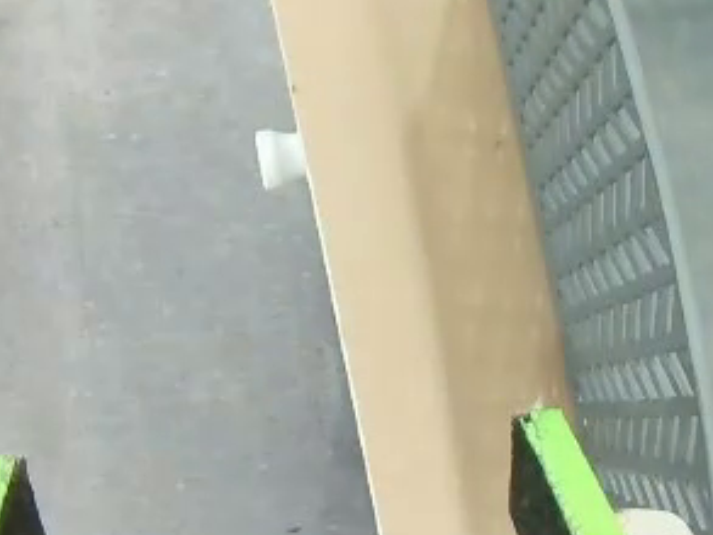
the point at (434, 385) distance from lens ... 33 cm
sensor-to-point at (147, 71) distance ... 124 cm
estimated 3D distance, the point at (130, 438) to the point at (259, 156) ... 43 cm
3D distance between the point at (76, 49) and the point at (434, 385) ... 108 cm
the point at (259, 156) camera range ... 123 cm
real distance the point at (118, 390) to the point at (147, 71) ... 46 cm
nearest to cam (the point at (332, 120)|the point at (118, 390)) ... The point at (332, 120)
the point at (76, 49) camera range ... 124 cm
